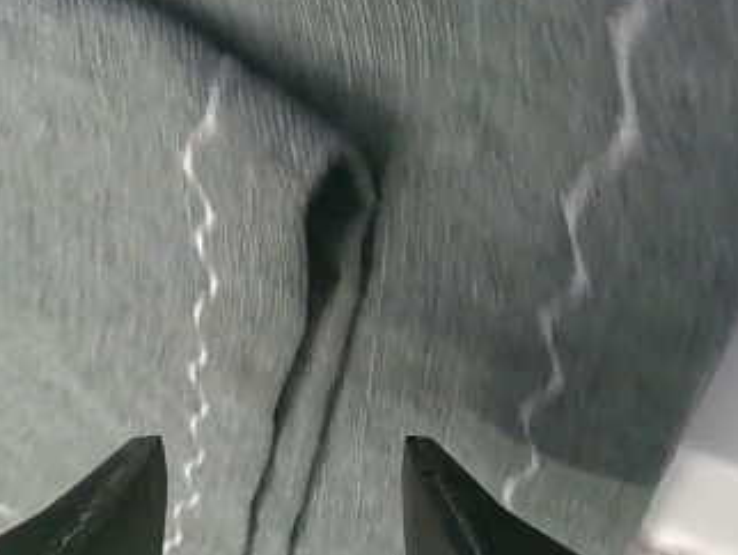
Prompt: What's the z-distance of point 707,530 from the camera in m? Digits only.
Response: 0.150

Prompt: At what distance from the camera does point 539,111 appear in m? Digits only.
Response: 0.120

Prompt: Depth reading at point 189,393 in m? Digits only.
Response: 0.211

Prompt: Distance of point 539,111 relative to point 707,530 in m? Digits only.
Response: 0.078

Prompt: between point 654,67 and point 315,303 which is further from camera
Response: point 315,303

Prompt: Find out if point 718,347 is farther than 0.052 m from the camera
Return a boolean.
Response: True

Prompt: Measure how far point 718,347 and point 189,393 are from each other. Give it in m. Digits only.
Response: 0.125

Prompt: How far would I have to move to get from point 315,303 to point 101,292 in a straight line in m? Digits only.
Response: 0.063

